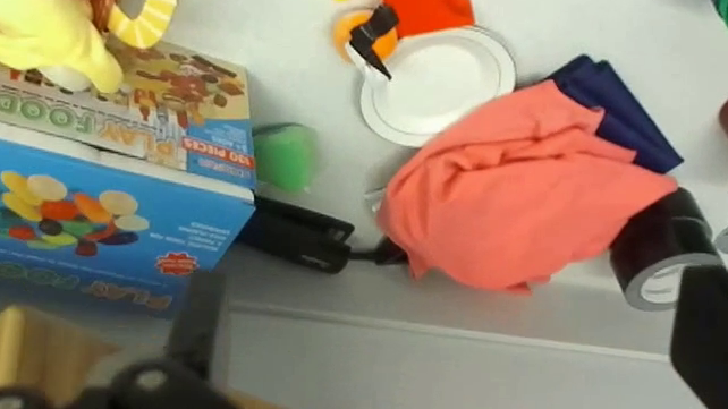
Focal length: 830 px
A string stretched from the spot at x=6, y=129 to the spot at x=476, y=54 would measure 0.431 m.
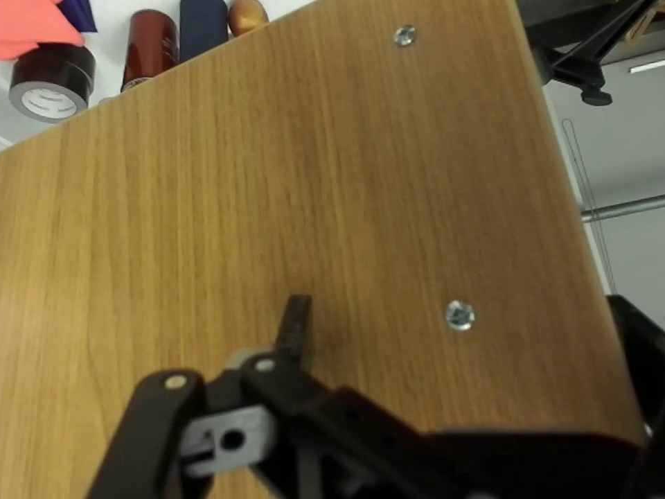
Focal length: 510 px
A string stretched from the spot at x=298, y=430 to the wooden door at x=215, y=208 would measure 0.111 m.
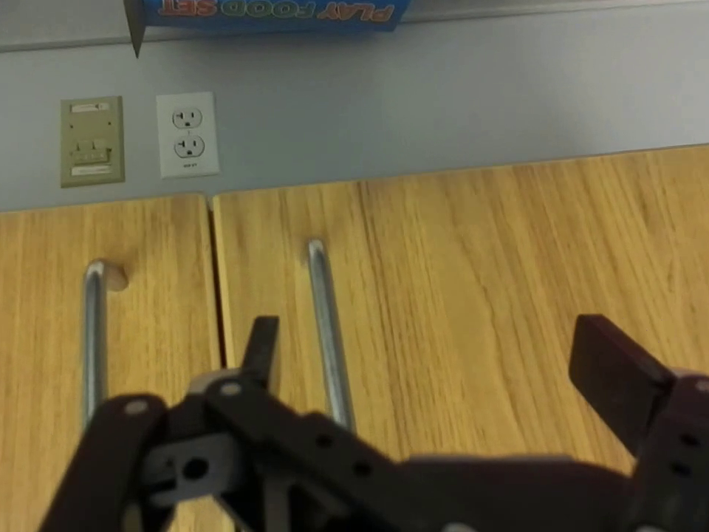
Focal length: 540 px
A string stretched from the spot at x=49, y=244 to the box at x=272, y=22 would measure 0.472 m.
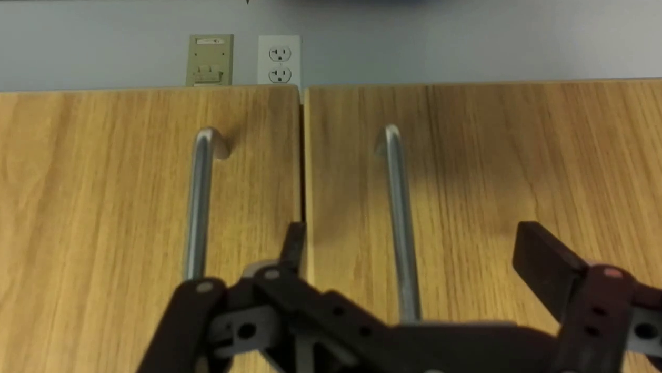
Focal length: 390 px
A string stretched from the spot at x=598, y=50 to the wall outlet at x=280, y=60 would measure 0.522 m.
